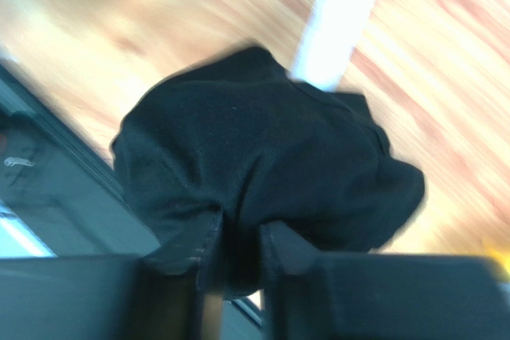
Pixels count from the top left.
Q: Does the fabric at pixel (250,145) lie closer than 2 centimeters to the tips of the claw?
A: No.
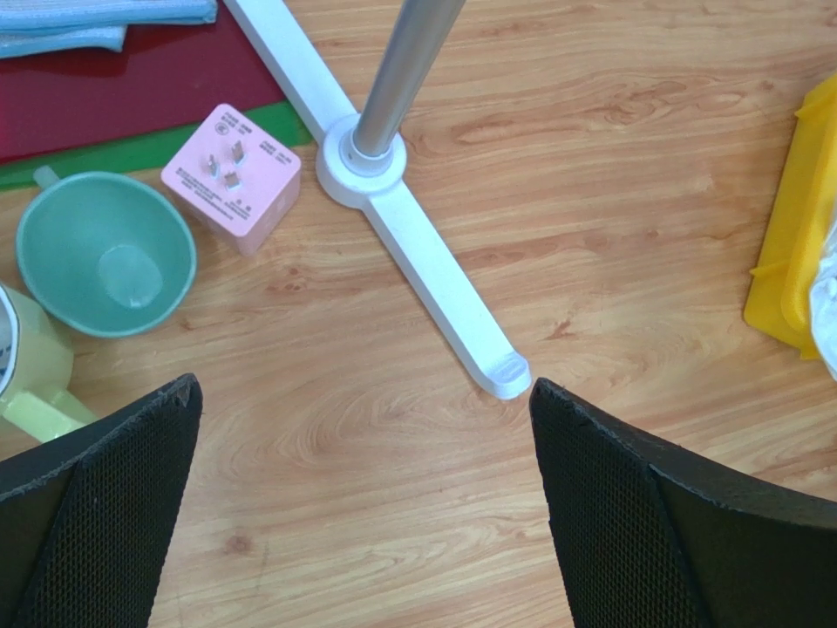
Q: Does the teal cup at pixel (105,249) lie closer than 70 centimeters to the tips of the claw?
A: Yes.
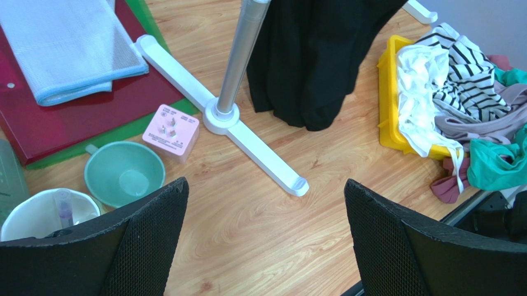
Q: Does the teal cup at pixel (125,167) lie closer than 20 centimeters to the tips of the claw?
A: No.
